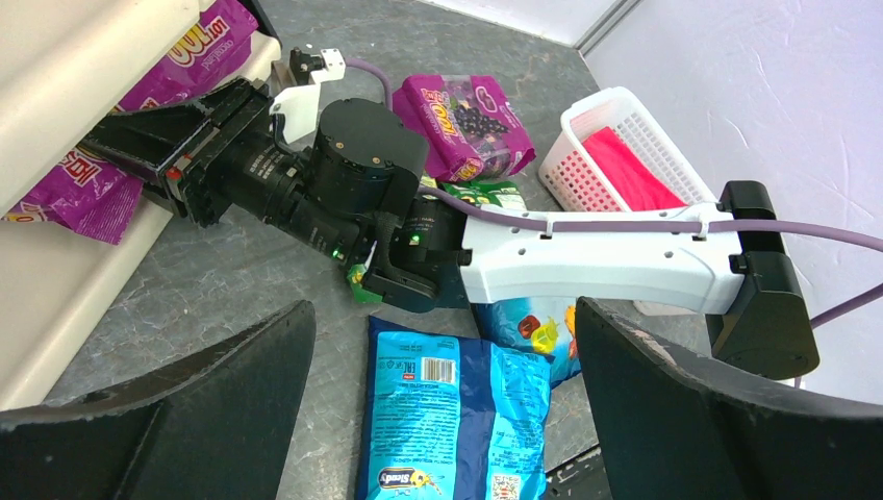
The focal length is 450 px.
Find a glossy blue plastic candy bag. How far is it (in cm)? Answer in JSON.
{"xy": [458, 390], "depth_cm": 40.3}
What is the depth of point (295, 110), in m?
0.355
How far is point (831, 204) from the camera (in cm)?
69.3
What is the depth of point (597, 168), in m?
0.581
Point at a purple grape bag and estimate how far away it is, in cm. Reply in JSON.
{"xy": [455, 108], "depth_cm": 57.6}
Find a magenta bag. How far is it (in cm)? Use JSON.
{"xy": [83, 197], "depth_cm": 29.1}
